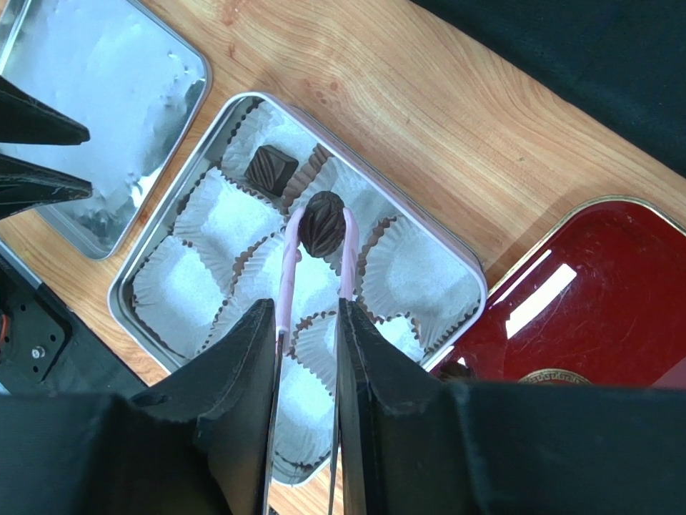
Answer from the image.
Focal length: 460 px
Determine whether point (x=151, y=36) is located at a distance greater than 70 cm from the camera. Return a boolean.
False

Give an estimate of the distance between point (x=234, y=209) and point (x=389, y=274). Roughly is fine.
The Euclidean distance from point (x=234, y=209) to point (x=389, y=274) measures 12 cm.

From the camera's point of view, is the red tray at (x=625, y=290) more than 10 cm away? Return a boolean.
True

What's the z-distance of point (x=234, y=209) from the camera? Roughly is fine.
Relative to the camera, point (x=234, y=209) sits at a depth of 32 cm.

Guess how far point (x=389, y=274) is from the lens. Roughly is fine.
From where the picture was taken, point (x=389, y=274) is about 29 cm away.

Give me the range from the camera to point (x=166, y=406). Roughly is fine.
Relative to the camera, point (x=166, y=406) sits at a depth of 6 cm.

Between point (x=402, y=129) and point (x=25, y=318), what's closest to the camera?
Out of point (x=402, y=129) and point (x=25, y=318), closest to the camera is point (x=402, y=129).

